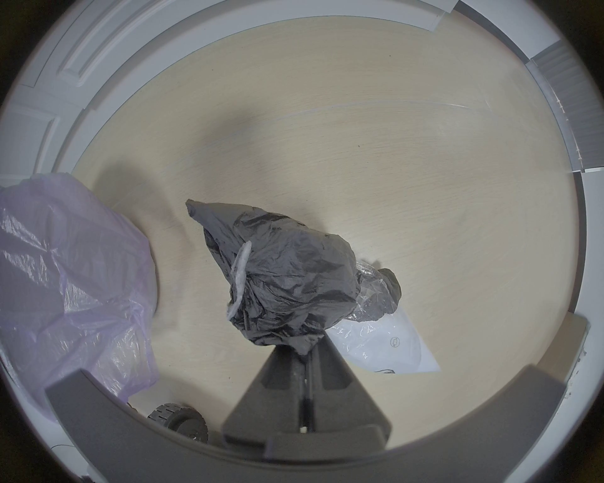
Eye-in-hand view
<question>The point at (186,274) — depth (millimeters)? No need to be exact. Number only.</question>
<answer>184</answer>
<question>The point at (424,198) — depth (millimeters)? No need to be exact. Number only.</question>
<answer>162</answer>
<question>The point at (350,151) — depth (millimeters)? No need to be exact. Number only.</question>
<answer>162</answer>
